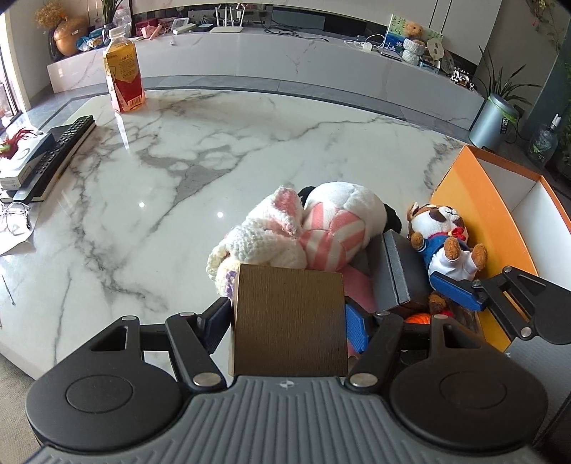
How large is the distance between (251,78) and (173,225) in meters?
1.485

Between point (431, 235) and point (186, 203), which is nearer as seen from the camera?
point (431, 235)

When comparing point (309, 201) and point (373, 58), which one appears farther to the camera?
point (373, 58)

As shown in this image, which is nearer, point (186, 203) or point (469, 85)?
point (186, 203)

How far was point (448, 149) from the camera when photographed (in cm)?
45.3

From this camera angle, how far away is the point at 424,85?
129.1 cm

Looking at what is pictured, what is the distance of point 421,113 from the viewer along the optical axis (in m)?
1.441

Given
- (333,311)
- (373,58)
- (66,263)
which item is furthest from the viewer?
(373,58)

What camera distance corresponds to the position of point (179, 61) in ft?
4.285

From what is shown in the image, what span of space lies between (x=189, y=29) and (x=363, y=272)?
5.903 ft

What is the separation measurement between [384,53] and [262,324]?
1712 millimetres

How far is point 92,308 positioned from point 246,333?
0.199 metres

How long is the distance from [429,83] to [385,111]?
1.270ft

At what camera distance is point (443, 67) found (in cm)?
126.6

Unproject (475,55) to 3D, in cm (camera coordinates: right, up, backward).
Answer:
(131.2, 127.5, -115.6)

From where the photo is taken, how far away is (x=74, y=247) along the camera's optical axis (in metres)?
0.237

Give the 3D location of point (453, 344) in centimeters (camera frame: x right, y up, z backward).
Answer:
(6.0, -3.8, -7.7)

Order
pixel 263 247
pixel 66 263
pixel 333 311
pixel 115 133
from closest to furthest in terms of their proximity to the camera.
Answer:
pixel 333 311, pixel 263 247, pixel 66 263, pixel 115 133

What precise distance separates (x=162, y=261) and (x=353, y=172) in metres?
0.269

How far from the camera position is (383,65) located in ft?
4.097

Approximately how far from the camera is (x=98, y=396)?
4.4 centimetres

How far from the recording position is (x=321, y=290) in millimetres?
124

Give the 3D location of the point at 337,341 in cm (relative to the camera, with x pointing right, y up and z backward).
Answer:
(2.3, -4.6, -11.3)
